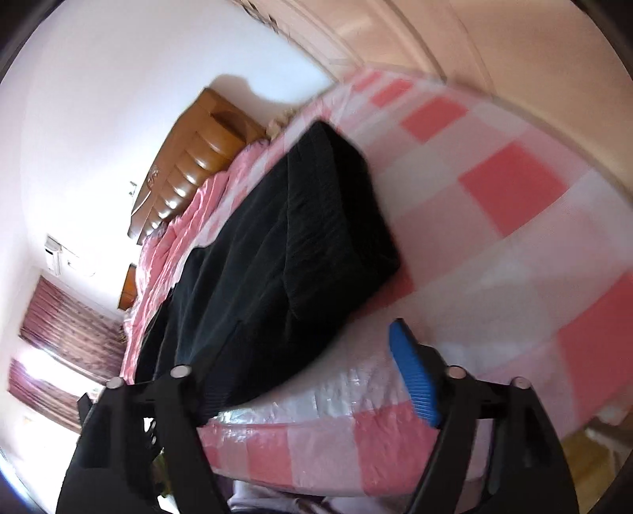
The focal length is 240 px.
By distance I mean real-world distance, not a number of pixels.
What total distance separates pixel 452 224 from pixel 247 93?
6.058 ft

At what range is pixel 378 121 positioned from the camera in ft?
0.856

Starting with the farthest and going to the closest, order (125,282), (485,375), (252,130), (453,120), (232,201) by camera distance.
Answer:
(125,282) > (252,130) > (232,201) > (453,120) > (485,375)

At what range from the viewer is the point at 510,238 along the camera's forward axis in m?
0.111

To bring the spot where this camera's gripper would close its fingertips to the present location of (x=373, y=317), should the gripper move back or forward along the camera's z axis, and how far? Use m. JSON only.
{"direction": "forward", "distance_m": 0.029}

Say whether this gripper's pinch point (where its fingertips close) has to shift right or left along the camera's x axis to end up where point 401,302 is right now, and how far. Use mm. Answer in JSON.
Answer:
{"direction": "right", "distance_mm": 53}

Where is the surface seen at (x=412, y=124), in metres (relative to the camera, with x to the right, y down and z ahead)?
(0.100, -0.146, 0.214)

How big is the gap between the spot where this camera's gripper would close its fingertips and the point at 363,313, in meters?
0.048

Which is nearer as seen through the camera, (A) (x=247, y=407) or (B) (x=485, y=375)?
(B) (x=485, y=375)

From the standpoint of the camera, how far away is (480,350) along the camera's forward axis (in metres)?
0.101

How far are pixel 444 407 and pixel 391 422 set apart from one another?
0.232 ft

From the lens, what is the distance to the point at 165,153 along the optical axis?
1.545 metres

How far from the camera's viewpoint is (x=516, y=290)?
0.324 feet

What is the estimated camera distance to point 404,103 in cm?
24.1

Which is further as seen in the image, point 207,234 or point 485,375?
point 207,234

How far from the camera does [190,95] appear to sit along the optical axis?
4.347ft

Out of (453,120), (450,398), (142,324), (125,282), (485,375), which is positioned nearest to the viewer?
(450,398)

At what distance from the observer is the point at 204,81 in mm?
1271

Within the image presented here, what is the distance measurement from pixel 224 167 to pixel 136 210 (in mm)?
1148

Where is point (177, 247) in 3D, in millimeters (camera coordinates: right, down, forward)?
(-818, -94, 1271)

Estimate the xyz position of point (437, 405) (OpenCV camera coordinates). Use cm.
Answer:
(3.9, 4.6, 6.2)

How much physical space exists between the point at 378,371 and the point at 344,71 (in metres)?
0.932

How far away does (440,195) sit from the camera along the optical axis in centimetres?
16.0

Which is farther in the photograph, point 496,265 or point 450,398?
point 496,265

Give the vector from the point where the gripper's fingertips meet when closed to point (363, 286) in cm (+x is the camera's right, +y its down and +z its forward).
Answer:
(2.6, -2.3, 1.3)

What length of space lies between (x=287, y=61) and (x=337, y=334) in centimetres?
184.2

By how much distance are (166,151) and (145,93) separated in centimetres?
57.0
